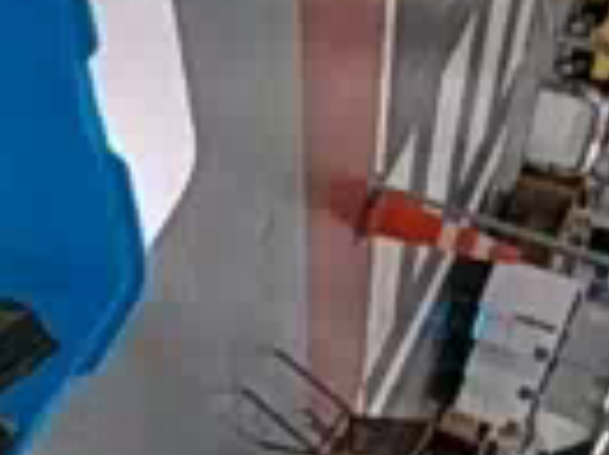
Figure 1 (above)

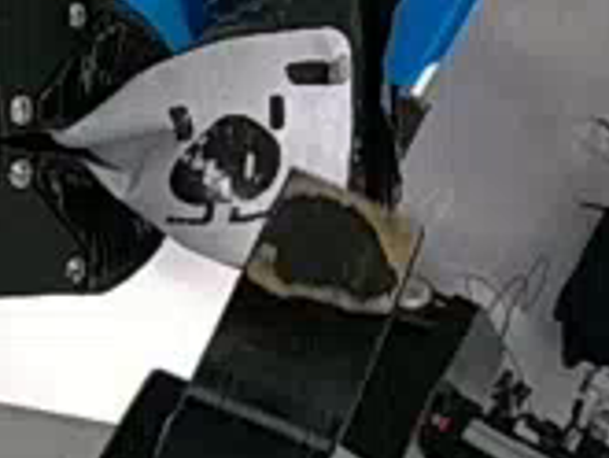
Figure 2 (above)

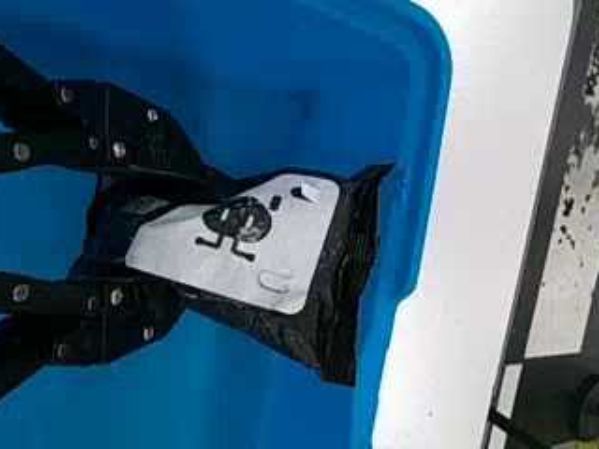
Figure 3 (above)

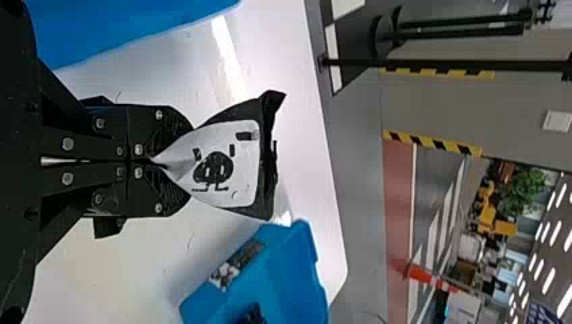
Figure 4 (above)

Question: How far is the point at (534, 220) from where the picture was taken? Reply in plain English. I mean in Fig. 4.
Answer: 796 cm or so.

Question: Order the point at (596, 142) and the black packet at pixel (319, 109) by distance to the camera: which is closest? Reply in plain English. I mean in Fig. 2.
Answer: Pretty sure it's the black packet at pixel (319, 109).

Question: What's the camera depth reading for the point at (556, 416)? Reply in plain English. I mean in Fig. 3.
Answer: That's 174 cm.

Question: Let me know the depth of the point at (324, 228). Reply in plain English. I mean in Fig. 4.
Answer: Estimated at 66 cm.

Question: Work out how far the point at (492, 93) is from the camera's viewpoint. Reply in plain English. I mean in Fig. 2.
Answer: It's about 272 cm away.

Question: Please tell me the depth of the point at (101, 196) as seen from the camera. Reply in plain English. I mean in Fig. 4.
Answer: It's roughly 13 cm from the lens.

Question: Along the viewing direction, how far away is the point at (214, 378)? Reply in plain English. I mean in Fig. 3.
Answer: I'd estimate 23 cm.

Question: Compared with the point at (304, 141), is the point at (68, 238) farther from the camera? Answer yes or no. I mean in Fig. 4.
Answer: No.

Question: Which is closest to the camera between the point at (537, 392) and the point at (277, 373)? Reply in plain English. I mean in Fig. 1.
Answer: Pretty sure it's the point at (277, 373).

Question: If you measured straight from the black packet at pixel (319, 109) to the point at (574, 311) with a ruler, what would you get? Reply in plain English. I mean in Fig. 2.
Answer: roughly 445 cm

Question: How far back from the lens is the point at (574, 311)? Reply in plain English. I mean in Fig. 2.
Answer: Around 438 cm.

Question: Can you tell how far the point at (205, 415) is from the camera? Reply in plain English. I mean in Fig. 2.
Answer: It's 20 cm away.

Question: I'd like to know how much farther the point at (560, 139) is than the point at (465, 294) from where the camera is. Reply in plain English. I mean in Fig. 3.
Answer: It's 114 cm farther away.

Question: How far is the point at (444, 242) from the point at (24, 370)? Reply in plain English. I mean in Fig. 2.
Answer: approx 247 cm

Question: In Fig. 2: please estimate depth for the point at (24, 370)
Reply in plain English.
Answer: Approximately 49 cm.

